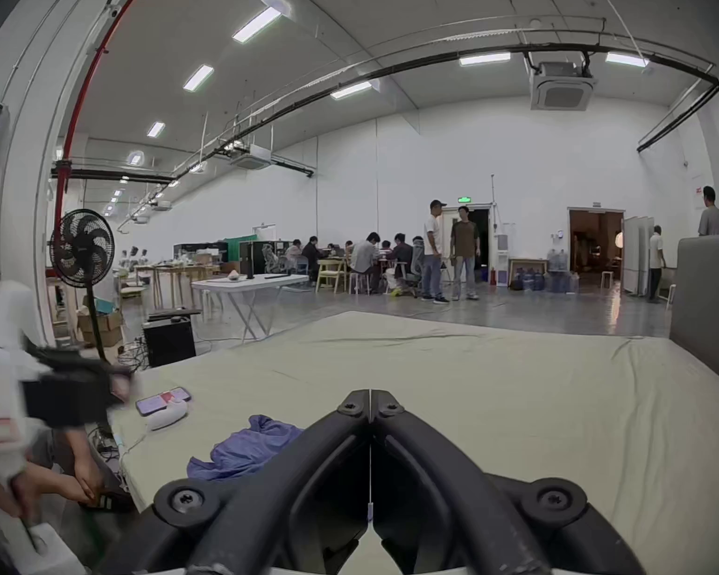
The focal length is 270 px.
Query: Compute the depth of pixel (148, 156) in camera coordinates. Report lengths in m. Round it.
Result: 7.79
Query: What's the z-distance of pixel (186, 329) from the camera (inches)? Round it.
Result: 66
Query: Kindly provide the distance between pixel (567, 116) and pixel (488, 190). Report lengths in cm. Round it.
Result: 326
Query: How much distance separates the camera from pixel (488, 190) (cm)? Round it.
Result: 612
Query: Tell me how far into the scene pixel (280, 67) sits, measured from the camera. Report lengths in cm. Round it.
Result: 462
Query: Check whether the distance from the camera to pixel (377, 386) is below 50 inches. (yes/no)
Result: yes
